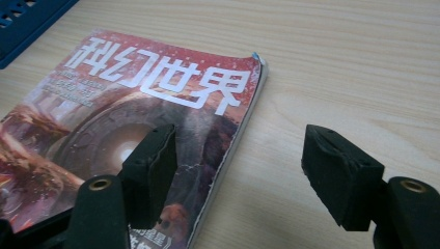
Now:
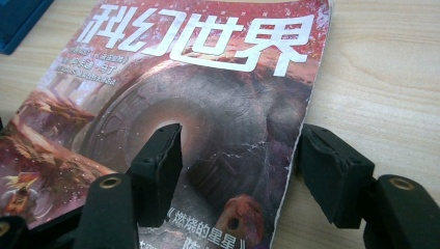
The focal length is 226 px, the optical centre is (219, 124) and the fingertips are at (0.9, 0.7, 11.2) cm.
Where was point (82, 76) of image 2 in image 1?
[65, 96]
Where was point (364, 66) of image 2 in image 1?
[285, 113]
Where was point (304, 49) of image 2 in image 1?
[239, 96]
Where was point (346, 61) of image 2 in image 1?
[273, 107]
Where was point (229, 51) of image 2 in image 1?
[186, 90]
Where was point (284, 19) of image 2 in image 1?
[231, 70]
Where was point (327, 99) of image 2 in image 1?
[254, 135]
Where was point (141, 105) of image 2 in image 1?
[111, 126]
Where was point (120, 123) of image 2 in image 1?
[91, 140]
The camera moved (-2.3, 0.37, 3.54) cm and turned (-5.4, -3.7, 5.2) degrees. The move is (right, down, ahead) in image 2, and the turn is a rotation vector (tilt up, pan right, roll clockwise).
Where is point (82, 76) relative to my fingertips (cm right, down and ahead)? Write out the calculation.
Match in image 1: (65, 96)
Lens distortion: small
With the camera's turn undone = (65, 96) rotated by (5.4, 3.7, -5.2) degrees = (81, 89)
Shift in y = 89 − 76 = 13 px
Pixels from centre = 89 − 124 = -35 px
Depth = (focal length × move down − pixels from centre × move ahead) ÷ shift = (226 × 0.37 − (-35) × 3.54) ÷ 13 = (83.62 − (-123.9)) ÷ 13 = 207.52 ÷ 13 = 16.0 cm
Right of the camera = (x − centre x) × depth ÷ focal length = (82 − 219) × 16.0 ÷ 226 = -9.7 cm
Down from the camera = (y − centre y) × depth ÷ focal length = (76 − 124) × 16.0 ÷ 226 = -3.4 cm
Offset = (right, down, depth) − fingertips = (-9.7, -3.4, 16.0) − (0.9, 0.7, 11.2) = (-10.6, -4.1, 4.8) cm
Between the fingers? no
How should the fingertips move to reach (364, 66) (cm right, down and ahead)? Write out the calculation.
Match in image 1: (285, 113)
Lens distortion: small
With the camera's turn undone = (285, 113) rotated by (5.4, 3.7, -5.2) degrees = (300, 84)
Shift in x = 300 − 364 = -64 px
Pixels from centre = 300 − 219 = 81 px
Depth = (focal length × move right − pixels from centre × move ahead) ÷ shift = (226 × (-2.3) − 81 × 3.54) ÷ (-64) = (-519.8 − 286.74) ÷ (-64) = -806.54 ÷ (-64) = 12.6 cm
Right of the camera = (x − centre x) × depth ÷ focal length = (364 − 219) × 12.6 ÷ 226 = 8.1 cm
Down from the camera = (y − centre y) × depth ÷ focal length = (66 − 124) × 12.6 ÷ 226 = -3.2 cm
Offset = (right, down, depth) − fingertips = (8.1, -3.2, 12.6) − (0.9, 0.7, 11.2) = (7.2, -3.9, 1.4) cm
Between the fingers? no
